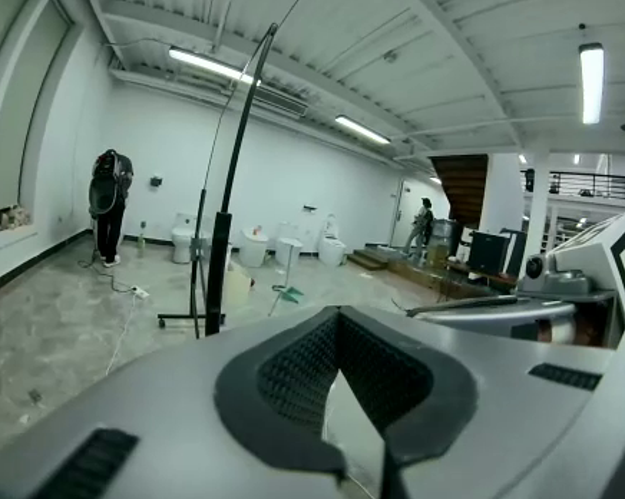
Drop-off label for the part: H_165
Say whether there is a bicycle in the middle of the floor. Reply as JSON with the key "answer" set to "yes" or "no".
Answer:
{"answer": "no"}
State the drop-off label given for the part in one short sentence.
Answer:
The drop-off label for the part is H_165.
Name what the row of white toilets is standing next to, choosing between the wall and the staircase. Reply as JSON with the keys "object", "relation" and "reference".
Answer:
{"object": "row of white toilets", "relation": "next to", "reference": "wall"}
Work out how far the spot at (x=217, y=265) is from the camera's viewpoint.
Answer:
Approximately 0.56 metres.
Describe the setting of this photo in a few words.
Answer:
A large white-walled indoor showroom or workshop
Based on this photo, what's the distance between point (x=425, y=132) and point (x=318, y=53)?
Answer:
~2.24 metres
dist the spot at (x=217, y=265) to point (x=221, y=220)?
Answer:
Looks like 0.12 metres.
